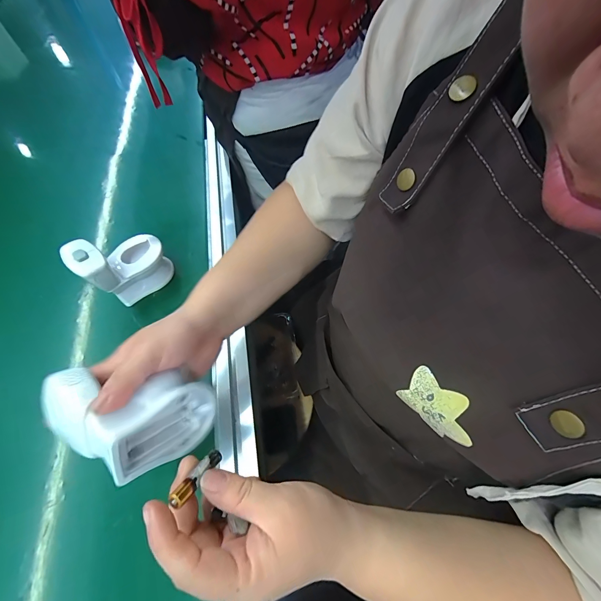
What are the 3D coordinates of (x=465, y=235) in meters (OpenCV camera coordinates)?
(0.113, -0.044, 0.215)

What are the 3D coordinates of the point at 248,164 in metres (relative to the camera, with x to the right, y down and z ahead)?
(-0.092, -0.241, 0.556)

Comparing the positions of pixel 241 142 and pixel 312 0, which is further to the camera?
pixel 241 142

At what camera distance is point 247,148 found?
52.4 cm

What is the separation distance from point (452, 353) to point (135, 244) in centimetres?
41.3

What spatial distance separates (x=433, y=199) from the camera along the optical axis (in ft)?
0.722

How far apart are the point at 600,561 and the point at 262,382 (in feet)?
1.473

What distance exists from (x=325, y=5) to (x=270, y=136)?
6.73 inches

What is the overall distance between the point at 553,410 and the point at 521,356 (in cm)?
3.4

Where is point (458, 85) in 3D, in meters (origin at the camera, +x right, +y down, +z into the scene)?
(0.097, -0.132, 0.192)

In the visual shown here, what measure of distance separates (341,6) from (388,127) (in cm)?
28.2

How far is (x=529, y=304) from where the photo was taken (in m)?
0.194

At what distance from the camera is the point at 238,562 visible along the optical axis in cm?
18.1

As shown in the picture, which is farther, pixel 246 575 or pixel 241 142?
pixel 241 142

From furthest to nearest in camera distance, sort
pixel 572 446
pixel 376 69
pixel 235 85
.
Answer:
1. pixel 235 85
2. pixel 376 69
3. pixel 572 446

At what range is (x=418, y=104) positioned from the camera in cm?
22.0

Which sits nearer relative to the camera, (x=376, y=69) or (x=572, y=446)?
(x=572, y=446)

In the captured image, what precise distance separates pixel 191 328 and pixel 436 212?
221 mm

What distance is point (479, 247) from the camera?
21.1 cm

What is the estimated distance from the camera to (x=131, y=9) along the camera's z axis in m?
0.282

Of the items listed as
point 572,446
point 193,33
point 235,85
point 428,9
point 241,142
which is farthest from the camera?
point 241,142

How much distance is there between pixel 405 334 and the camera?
27.0 centimetres

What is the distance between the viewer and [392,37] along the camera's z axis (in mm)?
223
